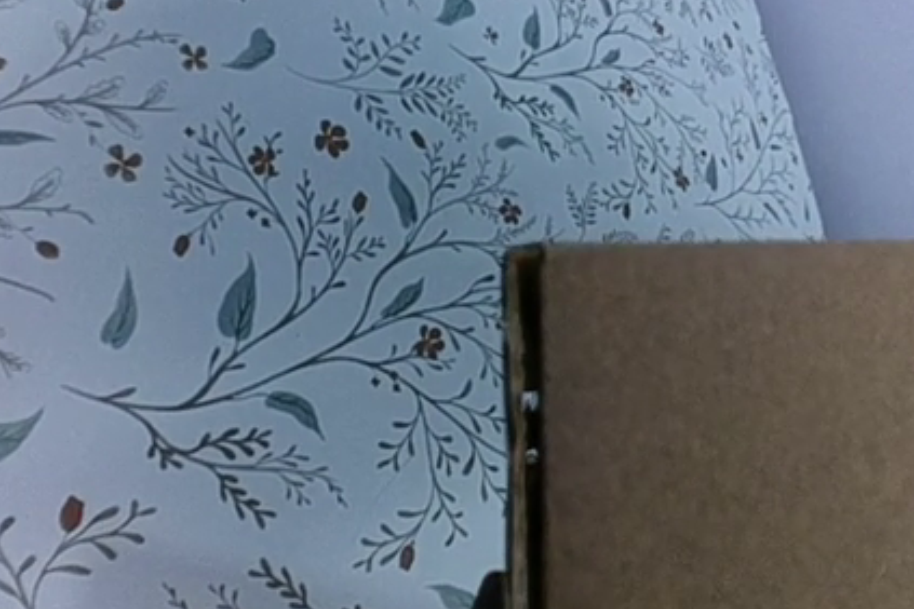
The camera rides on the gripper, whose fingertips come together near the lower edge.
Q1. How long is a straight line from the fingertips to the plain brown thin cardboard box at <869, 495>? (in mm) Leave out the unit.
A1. 57

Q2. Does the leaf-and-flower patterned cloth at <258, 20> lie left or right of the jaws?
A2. left

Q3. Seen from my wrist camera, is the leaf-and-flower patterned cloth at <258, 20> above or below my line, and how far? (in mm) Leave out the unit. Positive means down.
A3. -44

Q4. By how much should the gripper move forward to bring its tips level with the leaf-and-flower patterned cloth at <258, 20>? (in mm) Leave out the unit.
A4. 235

